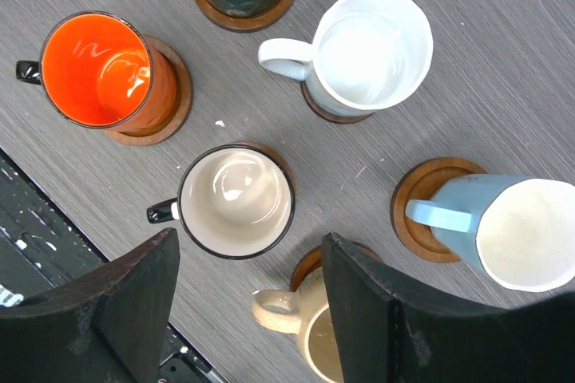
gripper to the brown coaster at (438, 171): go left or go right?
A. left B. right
B

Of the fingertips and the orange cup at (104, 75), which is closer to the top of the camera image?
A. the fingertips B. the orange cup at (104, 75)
B

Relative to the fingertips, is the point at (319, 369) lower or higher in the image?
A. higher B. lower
B

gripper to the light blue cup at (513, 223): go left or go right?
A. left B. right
B

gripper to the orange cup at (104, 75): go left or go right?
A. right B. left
B

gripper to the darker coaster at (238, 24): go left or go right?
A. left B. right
A

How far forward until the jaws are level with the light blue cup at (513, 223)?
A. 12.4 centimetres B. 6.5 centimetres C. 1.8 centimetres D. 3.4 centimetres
B

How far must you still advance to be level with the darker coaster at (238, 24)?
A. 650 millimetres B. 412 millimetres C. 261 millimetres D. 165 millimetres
C

